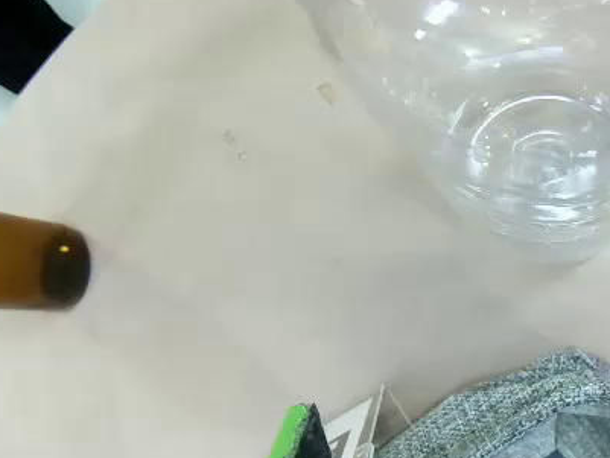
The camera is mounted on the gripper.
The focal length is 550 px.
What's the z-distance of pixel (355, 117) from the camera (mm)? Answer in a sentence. The distance from the camera to pixel (355, 117) is 269mm.
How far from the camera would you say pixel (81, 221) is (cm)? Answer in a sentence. The camera is separated from pixel (81, 221) by 33.5cm.
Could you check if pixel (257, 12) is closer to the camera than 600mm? Yep.
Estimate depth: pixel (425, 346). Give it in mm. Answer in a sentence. Pixel (425, 346) has a depth from the camera of 239mm.
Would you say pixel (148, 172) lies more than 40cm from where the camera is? Nope.
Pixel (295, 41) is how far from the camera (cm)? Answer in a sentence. From the lens, pixel (295, 41) is about 28.9cm away.
